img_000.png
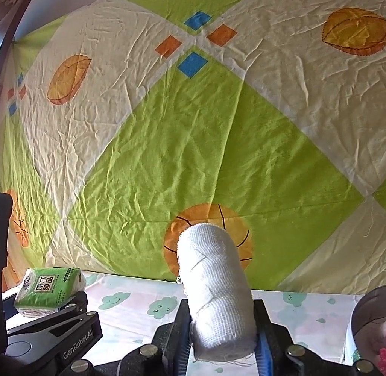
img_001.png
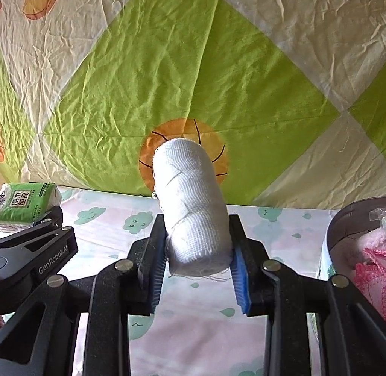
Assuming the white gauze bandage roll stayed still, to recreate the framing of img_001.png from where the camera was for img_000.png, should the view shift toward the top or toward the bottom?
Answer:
Toward the bottom
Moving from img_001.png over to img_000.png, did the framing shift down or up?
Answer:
Up
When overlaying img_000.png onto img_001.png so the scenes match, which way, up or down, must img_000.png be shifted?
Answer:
Up
